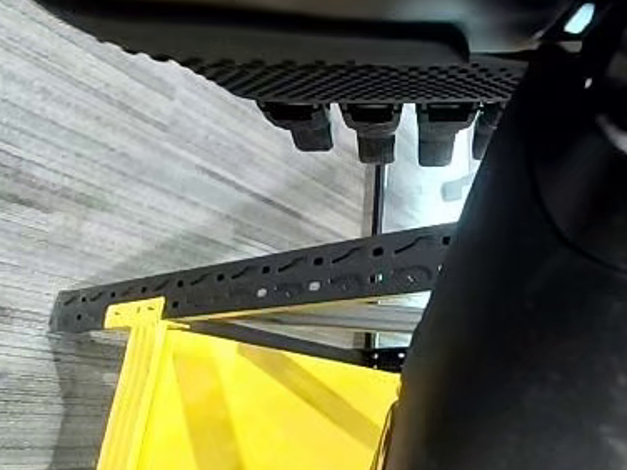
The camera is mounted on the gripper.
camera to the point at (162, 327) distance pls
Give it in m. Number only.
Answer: 0.523
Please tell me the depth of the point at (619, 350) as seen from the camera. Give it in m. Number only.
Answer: 0.065
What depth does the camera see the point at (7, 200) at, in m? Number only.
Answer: 0.608
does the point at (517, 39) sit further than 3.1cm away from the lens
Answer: Yes
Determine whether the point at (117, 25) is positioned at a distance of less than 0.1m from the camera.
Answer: Yes
